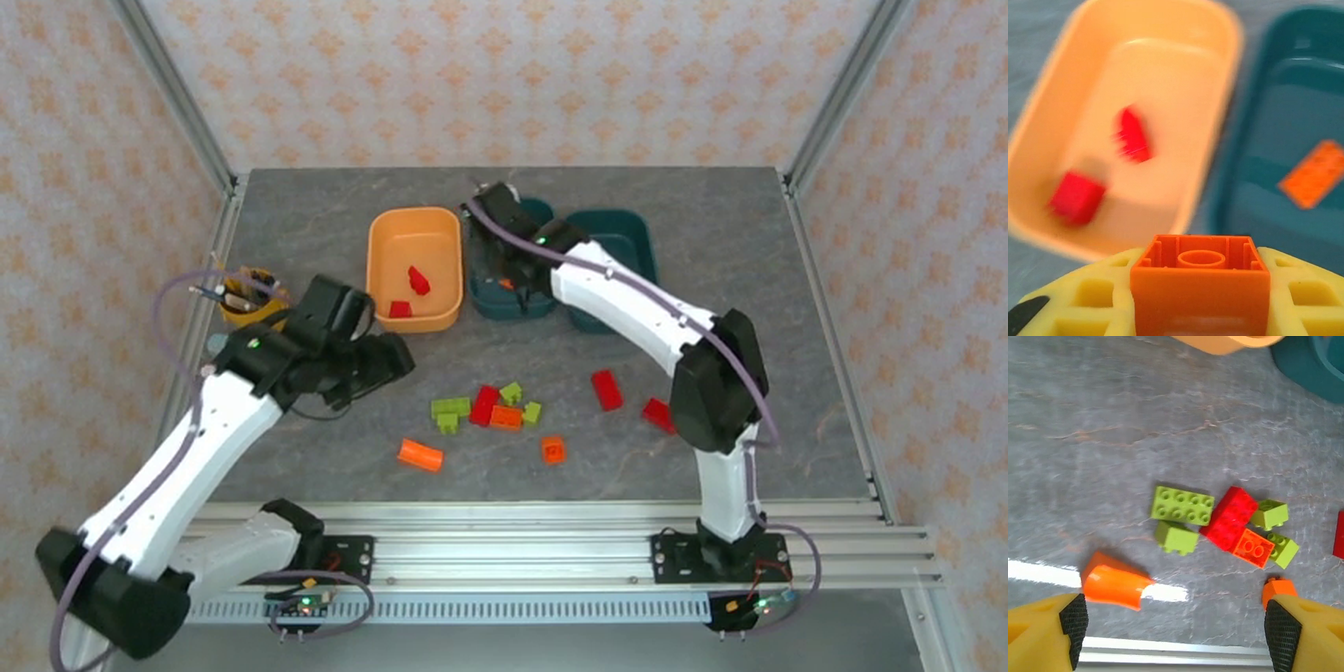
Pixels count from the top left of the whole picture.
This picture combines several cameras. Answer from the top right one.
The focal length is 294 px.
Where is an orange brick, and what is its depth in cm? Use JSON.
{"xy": [1201, 276], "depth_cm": 6.0}
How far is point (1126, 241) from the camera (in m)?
0.27
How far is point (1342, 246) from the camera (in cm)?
25.5
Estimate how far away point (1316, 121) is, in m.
0.29
